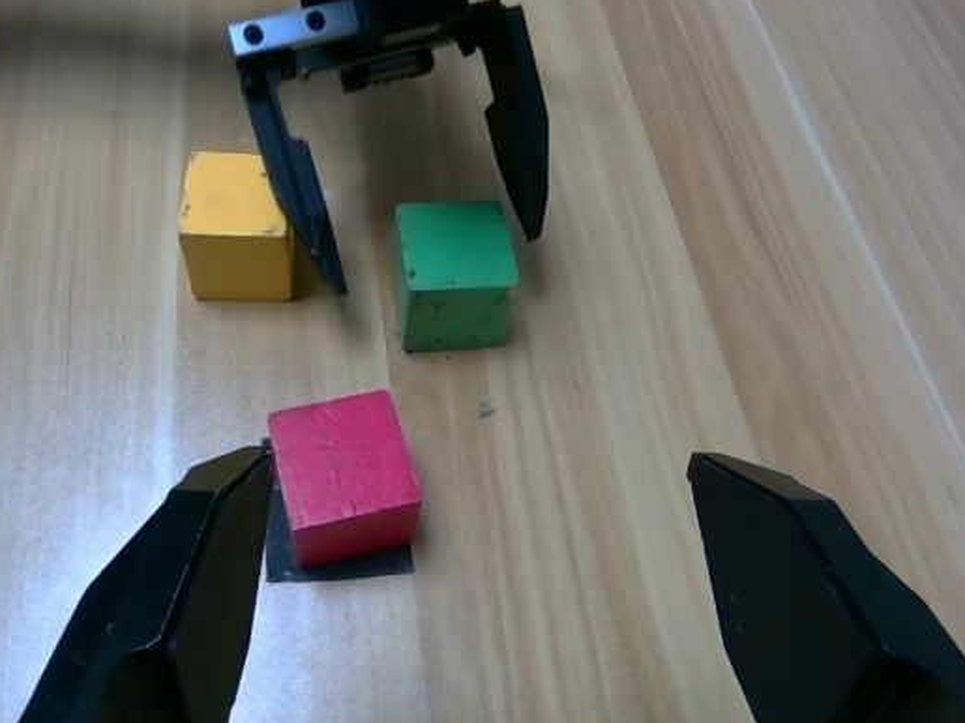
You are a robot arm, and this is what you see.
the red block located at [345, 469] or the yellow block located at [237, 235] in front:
the red block
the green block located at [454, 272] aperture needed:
1.8 inches
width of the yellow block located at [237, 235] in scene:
1.6 inches
